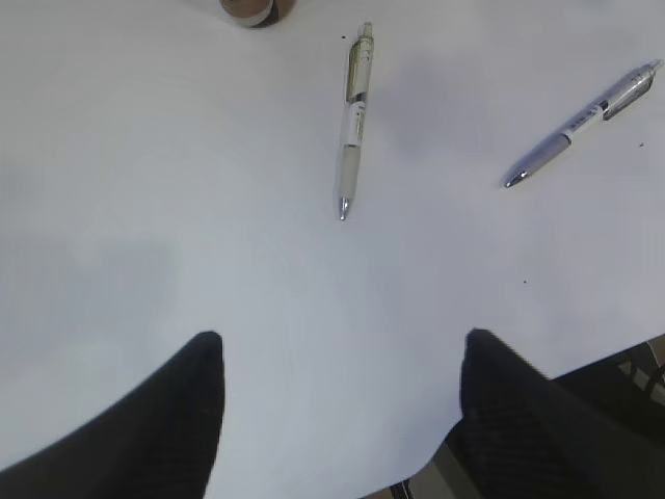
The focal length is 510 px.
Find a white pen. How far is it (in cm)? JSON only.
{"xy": [361, 54], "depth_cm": 37.7}
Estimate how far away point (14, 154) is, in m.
0.383
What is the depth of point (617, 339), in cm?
36.2
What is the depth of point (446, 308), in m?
0.365
